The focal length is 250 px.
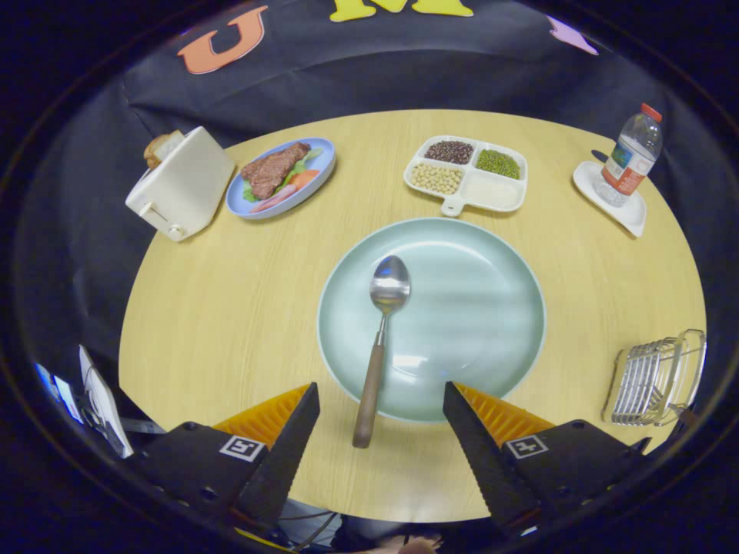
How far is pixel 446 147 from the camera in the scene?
0.330m

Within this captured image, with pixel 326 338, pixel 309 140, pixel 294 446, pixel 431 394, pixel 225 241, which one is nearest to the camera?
pixel 294 446

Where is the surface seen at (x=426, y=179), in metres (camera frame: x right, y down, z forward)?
(0.074, -0.150, 0.302)

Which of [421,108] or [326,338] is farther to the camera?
[421,108]

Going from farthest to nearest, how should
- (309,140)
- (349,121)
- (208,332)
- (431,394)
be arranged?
(349,121) > (309,140) > (208,332) > (431,394)

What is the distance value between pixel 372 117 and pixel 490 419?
63.2 cm

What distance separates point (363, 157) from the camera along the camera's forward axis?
37.6cm

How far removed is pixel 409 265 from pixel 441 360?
114 millimetres

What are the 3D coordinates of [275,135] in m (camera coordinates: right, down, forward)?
(-0.264, -0.441, 0.530)

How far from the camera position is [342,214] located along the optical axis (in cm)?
31.6

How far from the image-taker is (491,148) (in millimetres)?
313

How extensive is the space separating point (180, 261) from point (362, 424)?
17.15 inches

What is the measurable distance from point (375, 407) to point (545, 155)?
1.642ft

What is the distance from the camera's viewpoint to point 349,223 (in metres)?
0.305

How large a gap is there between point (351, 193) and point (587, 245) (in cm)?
33.3

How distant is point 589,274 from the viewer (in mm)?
204

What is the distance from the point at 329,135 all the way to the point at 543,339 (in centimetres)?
55.8

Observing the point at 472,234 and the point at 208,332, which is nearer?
the point at 472,234

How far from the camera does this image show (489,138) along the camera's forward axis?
350mm

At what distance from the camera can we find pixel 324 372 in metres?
0.223

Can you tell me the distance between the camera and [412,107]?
50.4cm

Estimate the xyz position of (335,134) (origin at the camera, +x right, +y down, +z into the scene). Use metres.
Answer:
(-0.080, -0.352, 0.446)

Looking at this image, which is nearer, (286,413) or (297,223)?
(286,413)
